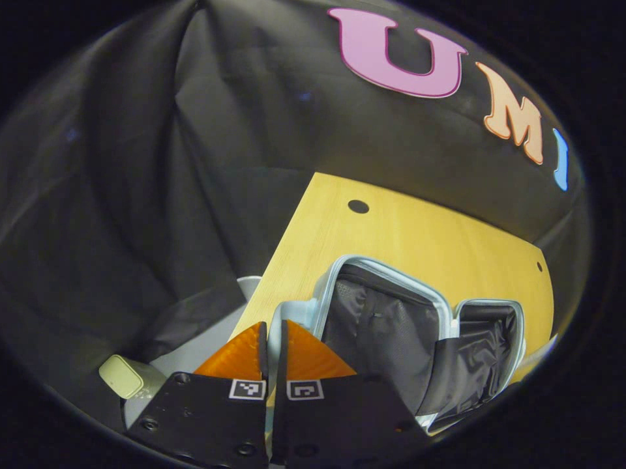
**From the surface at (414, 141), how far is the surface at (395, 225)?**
9.9 inches.

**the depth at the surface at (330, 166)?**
22.3 inches.

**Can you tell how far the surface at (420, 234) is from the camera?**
18.4 inches.

